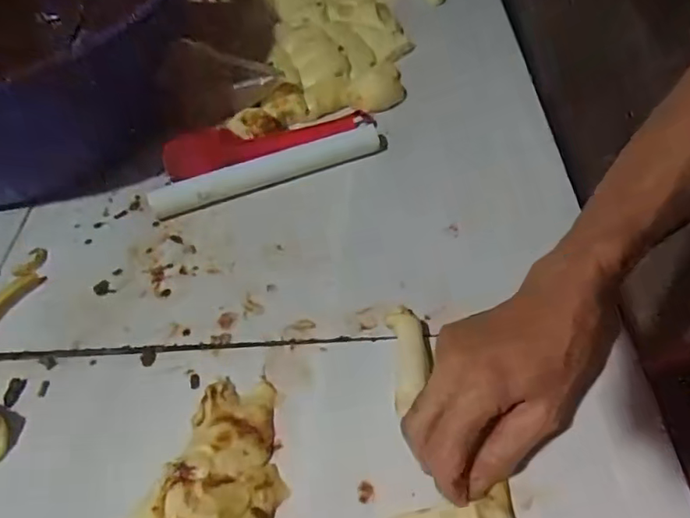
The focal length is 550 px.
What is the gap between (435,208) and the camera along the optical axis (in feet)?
1.789

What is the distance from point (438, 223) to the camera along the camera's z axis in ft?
1.789

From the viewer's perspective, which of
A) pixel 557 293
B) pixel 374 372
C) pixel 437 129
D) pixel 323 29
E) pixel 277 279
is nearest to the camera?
pixel 557 293

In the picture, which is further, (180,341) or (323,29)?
(323,29)

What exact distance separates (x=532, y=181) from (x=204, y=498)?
418mm

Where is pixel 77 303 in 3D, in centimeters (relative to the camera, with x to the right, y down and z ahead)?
(-21.2, 3.5, 44.0)

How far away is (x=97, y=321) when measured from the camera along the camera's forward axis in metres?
0.430

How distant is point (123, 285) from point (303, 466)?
214 mm

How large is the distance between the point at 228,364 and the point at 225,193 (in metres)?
0.170

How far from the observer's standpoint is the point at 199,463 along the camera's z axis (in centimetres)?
32.8

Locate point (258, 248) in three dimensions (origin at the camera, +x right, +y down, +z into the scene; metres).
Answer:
(-0.072, -0.009, 0.461)

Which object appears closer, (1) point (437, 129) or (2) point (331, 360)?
(2) point (331, 360)

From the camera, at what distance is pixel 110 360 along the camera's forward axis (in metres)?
0.410

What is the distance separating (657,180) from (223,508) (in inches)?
12.71

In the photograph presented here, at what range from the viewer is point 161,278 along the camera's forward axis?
0.450 metres

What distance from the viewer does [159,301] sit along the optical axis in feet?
1.433

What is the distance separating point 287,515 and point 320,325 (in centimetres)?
13.3

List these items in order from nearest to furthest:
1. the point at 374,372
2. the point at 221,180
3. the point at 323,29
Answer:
the point at 374,372
the point at 221,180
the point at 323,29

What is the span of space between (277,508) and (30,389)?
20.5 cm

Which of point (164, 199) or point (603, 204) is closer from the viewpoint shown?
point (603, 204)

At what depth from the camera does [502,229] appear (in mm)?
545

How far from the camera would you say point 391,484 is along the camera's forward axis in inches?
12.91

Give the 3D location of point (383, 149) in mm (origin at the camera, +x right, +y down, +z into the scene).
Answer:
(38, -107, 533)
